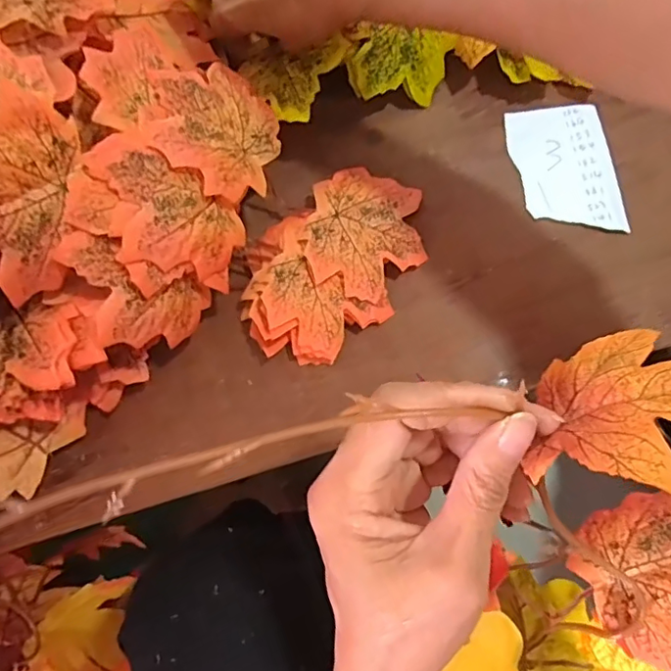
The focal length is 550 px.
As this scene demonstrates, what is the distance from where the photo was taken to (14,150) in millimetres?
257

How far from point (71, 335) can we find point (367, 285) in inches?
6.52

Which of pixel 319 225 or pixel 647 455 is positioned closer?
pixel 647 455

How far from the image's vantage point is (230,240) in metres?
0.32

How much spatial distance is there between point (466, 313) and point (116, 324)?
0.672 feet

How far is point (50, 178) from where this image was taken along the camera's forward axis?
27.3 centimetres

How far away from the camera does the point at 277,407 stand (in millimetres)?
335

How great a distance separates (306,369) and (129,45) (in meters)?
0.21

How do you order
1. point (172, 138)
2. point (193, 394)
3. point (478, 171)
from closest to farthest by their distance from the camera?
point (172, 138)
point (193, 394)
point (478, 171)

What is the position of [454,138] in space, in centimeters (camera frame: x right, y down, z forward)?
(8.3, -13.7, 38.9)

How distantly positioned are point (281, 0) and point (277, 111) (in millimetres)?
64

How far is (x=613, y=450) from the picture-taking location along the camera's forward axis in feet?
0.54

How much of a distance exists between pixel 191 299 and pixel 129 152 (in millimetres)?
82

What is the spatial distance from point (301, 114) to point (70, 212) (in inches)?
5.97

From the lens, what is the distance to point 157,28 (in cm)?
37.0

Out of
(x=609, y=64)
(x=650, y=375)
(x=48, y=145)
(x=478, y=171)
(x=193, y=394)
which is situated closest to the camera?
(x=650, y=375)

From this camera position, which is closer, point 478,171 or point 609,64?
point 609,64

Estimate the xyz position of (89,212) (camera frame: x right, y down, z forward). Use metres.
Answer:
(-0.122, -0.061, 0.284)

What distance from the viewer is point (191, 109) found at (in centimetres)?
32.2

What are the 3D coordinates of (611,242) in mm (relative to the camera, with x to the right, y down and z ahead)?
(183, -61, 359)

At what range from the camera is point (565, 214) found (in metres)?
0.36

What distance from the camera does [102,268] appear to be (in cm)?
28.9

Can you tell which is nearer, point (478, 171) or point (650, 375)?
point (650, 375)
